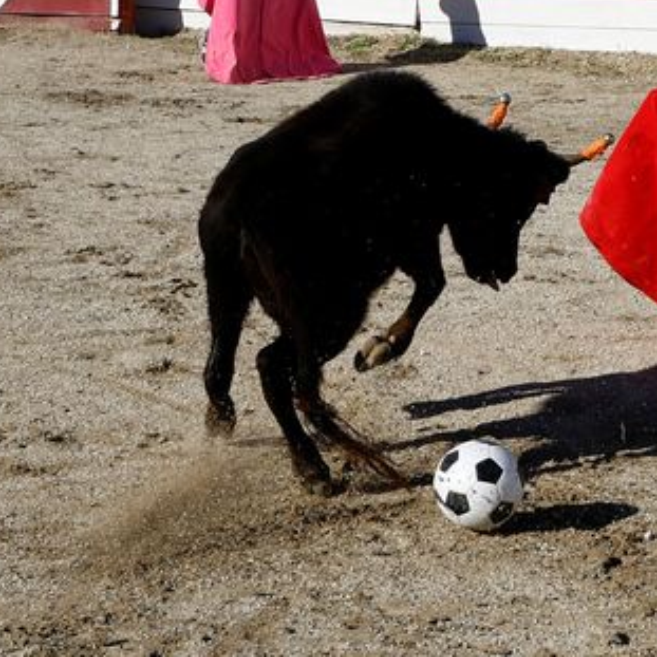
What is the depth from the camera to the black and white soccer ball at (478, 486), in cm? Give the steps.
Opposite edges: (478, 439), (478, 532)
Physical size parallel to the image plane ≈ 25.0 cm
Size in pixels = 532 - 439 = 93 px
Focal length ≈ 2090 px
Depth = focal length · physical size / size in pixels = 2090 · 25.0 / 93 = 561.8 cm
